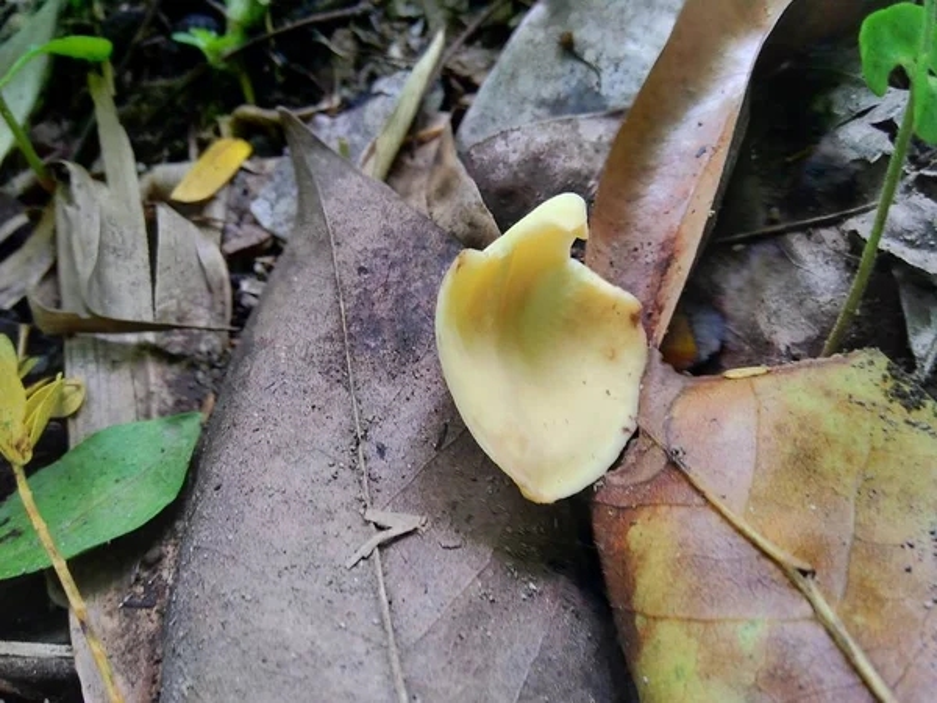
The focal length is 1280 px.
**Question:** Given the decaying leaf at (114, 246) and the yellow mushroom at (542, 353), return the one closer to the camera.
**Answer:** The yellow mushroom sits closer.

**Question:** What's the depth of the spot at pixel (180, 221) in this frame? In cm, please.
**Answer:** Approximately 32 centimetres.

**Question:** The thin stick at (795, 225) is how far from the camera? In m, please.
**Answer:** It's about 0.28 metres away.

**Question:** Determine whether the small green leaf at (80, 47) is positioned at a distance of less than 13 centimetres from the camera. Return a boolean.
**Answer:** False

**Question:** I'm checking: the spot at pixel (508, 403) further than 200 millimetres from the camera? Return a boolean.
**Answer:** True

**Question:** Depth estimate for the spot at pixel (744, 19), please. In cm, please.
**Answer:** Roughly 27 centimetres from the viewpoint.

